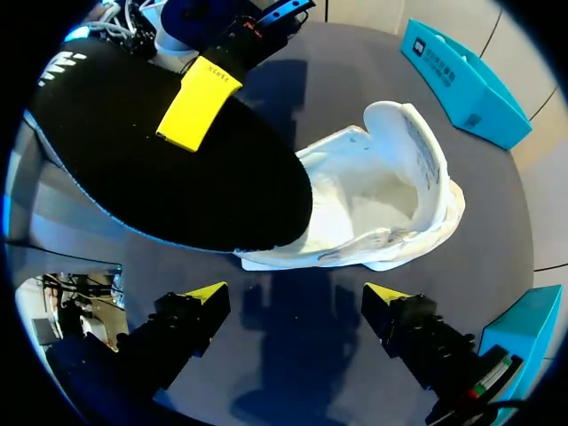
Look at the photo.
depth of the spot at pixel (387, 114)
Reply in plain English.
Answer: The distance from the camera to the spot at pixel (387, 114) is 79 mm.
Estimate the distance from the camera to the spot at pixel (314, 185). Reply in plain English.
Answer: Looking through the camera, the spot at pixel (314, 185) is about 177 mm away.
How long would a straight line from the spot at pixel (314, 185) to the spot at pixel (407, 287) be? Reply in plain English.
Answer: The distance from the spot at pixel (314, 185) to the spot at pixel (407, 287) is 171 mm.
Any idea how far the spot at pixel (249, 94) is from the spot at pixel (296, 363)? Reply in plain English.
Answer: The estimated distance from the spot at pixel (296, 363) to the spot at pixel (249, 94) is 430 mm.
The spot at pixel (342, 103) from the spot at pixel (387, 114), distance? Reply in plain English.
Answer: A straight line from the spot at pixel (342, 103) to the spot at pixel (387, 114) would be 237 mm long.
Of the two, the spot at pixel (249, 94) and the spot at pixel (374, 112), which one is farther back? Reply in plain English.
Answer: Given the spot at pixel (249, 94) and the spot at pixel (374, 112), the farther one from the lens is the spot at pixel (249, 94).
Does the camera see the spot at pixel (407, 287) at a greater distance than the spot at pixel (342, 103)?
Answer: no
